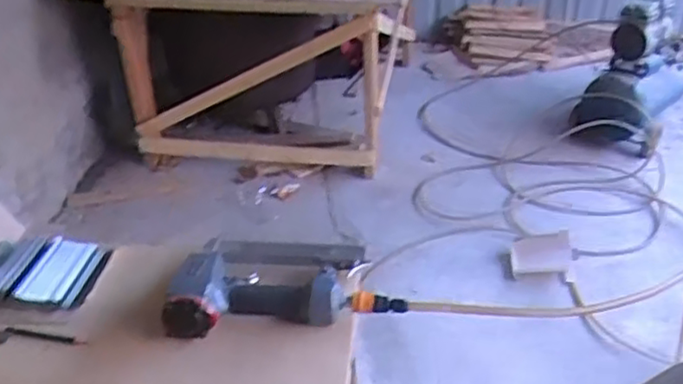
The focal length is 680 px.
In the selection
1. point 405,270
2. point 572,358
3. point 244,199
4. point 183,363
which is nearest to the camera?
point 183,363

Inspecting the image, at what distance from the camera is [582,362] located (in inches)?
57.34

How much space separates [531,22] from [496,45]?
0.516 ft

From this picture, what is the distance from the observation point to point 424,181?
2.026 meters

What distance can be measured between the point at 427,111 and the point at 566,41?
0.641 meters

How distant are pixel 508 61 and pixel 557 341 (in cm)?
121.2

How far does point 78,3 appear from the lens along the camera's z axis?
174.9 cm

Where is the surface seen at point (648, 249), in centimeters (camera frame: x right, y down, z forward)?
(81.5, 15.1, 176.0)

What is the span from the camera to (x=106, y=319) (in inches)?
30.99

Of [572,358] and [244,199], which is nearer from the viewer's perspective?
[572,358]

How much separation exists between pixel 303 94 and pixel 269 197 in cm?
41.8

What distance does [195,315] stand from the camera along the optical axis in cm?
75.7

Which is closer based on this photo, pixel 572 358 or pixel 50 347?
pixel 50 347

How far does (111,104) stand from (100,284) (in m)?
1.350

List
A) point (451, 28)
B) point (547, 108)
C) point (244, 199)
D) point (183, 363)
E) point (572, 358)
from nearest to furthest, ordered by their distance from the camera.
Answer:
point (183, 363)
point (572, 358)
point (244, 199)
point (547, 108)
point (451, 28)

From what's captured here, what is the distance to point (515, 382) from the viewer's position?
1.419 meters

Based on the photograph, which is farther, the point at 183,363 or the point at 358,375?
the point at 358,375

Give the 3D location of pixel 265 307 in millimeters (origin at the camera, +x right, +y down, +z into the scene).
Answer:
(-86, 132, 782)

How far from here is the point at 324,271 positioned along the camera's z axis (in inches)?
32.26

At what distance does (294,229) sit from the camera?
6.369ft

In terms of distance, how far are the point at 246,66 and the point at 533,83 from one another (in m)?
1.005

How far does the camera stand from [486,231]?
71.65 inches

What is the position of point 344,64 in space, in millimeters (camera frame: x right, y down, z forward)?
(12, -362, 1968)
